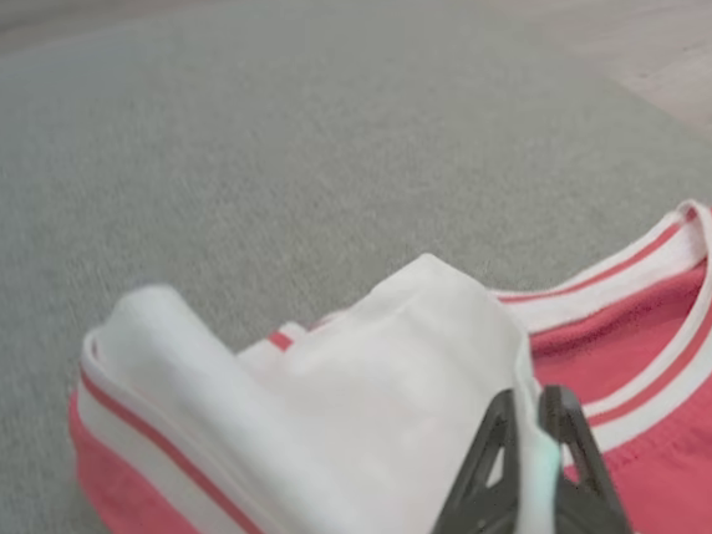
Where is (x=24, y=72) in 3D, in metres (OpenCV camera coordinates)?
(-0.158, -0.093, 0.368)

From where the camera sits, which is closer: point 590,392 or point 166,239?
point 590,392

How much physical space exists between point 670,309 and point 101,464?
0.152 m

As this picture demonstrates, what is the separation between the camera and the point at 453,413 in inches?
5.12

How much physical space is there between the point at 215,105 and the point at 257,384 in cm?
20.6

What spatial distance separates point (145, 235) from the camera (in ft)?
0.781

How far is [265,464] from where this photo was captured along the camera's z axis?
118 mm

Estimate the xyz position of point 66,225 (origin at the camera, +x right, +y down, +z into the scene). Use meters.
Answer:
(-0.098, -0.013, 0.251)

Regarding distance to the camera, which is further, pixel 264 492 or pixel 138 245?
pixel 138 245

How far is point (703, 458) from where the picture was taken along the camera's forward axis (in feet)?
0.439

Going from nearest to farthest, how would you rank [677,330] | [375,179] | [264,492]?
[264,492], [677,330], [375,179]

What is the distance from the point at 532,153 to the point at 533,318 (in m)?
0.106

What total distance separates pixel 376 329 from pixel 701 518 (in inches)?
3.48

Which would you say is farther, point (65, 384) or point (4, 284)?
point (4, 284)

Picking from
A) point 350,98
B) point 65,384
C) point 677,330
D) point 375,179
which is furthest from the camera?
point 350,98

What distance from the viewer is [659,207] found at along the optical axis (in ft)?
0.737

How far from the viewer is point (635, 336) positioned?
167 mm

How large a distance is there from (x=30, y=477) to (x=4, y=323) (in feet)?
0.202

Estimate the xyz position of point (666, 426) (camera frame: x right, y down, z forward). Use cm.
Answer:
(7.8, 4.0, 14.1)

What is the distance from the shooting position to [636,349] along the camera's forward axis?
0.164 meters

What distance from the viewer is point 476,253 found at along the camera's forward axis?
20.7 cm

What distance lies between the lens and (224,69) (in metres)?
0.341

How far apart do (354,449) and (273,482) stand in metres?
0.017
